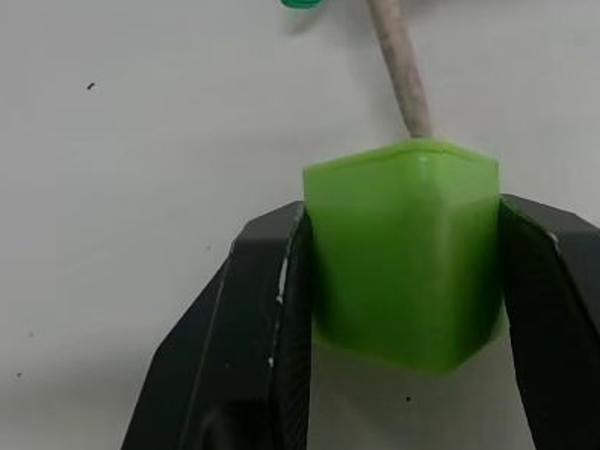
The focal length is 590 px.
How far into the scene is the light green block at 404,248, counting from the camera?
Somewhere near 8.1 centimeters.
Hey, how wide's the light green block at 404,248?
I'd estimate 2.7 centimeters.
